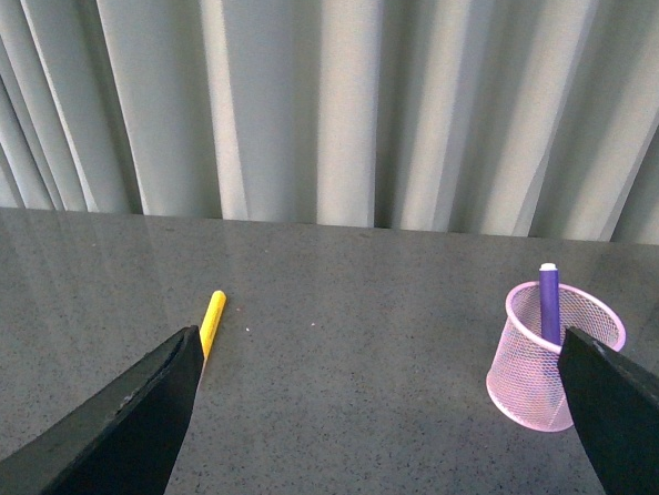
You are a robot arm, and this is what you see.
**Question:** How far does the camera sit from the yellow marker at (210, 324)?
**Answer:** 45.2 cm.

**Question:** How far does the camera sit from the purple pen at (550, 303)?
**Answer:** 36.3 cm.

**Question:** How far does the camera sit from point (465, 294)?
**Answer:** 53.4 cm.

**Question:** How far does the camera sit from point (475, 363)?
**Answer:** 43.4 cm.

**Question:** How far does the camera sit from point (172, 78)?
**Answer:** 58.5 cm.

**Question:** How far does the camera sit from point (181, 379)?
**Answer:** 8.8 cm.

